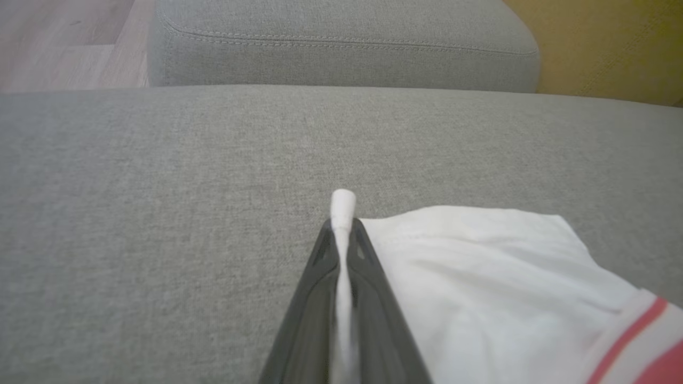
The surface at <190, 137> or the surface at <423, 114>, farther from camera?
The surface at <423, 114>.
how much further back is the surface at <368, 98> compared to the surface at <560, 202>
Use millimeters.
35mm.
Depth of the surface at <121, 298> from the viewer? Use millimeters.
80mm.
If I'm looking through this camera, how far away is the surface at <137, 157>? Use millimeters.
113mm.
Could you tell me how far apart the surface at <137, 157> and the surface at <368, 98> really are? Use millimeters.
128mm.
